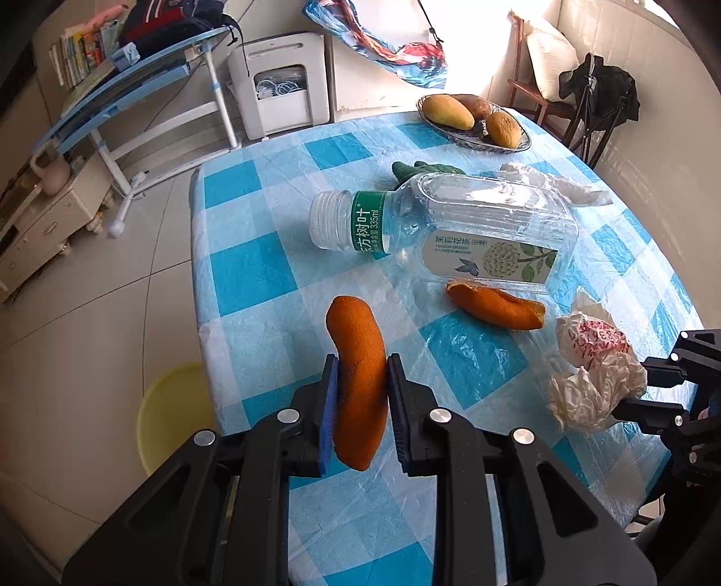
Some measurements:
[request] Compute the depth of the wooden chair at (536, 90) in camera coordinates. Report lengths in cm.
[reply] 85
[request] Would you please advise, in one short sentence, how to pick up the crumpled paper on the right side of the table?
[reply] Pinch it gently by a raised fold so that it doesn't tear.
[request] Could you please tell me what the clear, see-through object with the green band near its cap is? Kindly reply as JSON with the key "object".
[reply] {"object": "plastic bottle"}
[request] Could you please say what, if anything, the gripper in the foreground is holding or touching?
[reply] A curved, orange-brown object
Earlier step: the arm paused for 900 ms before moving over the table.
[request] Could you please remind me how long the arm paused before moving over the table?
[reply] 900 ms
[request] What's the distance from my viewpoint to the yellow basin at (176, 419)? Report lengths in cm.
[reply] 34
[request] How far from the spot at (280, 85) is the yellow basin at (176, 419)? Report lengths in cm.
[reply] 112
